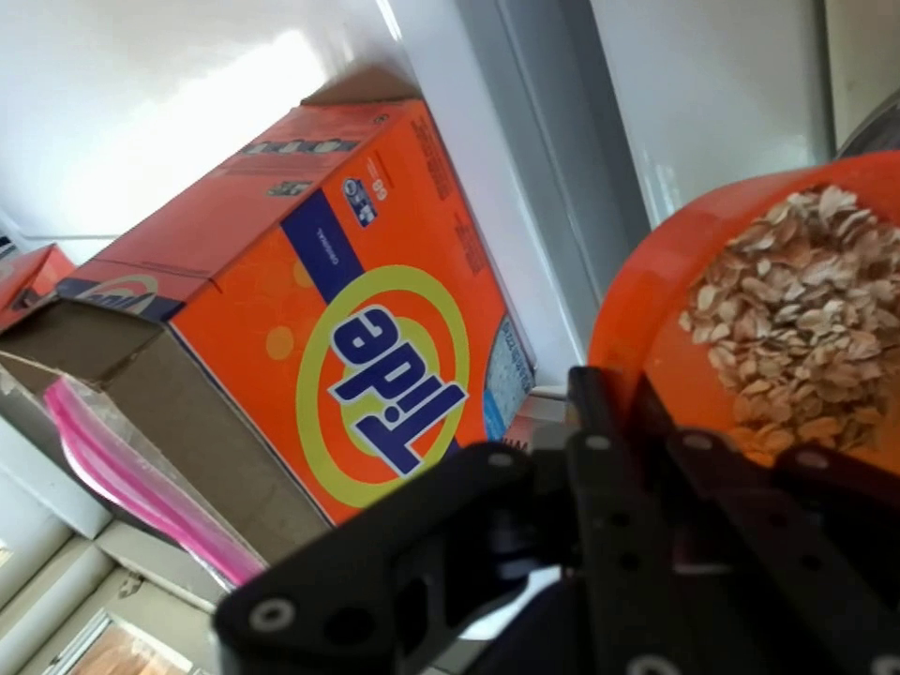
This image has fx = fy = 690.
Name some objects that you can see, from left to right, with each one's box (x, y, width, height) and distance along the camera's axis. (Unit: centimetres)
- pink ziplock bag: [44, 377, 221, 208], 26.6 cm
- orange Tide detergent box: [58, 100, 475, 422], 33.5 cm

